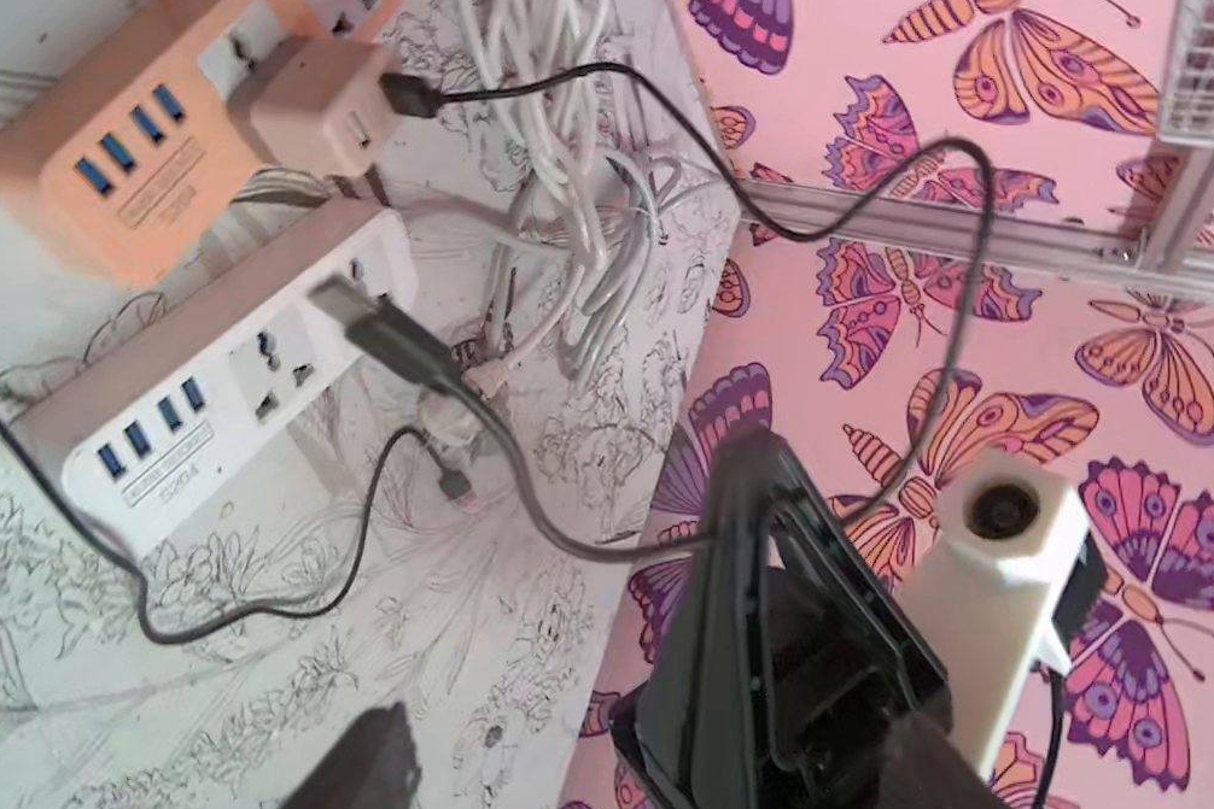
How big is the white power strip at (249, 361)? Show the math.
Physical span ≈ 15.4 cm
Edges: (67, 496), (408, 245)
Span in the image = √((408 - 67)² + (496 - 245)²) = 423 px
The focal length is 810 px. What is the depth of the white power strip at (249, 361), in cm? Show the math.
Distance = focal length · physical span / span in the image = 810 · 15.4 / 423 = 29.5 cm
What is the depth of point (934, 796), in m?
0.079
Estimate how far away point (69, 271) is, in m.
0.265
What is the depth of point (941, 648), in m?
0.227
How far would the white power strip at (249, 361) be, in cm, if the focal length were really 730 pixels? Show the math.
Distance = focal length · physical span / span in the image = 730 · 15.4 / 423 = 26.6 cm
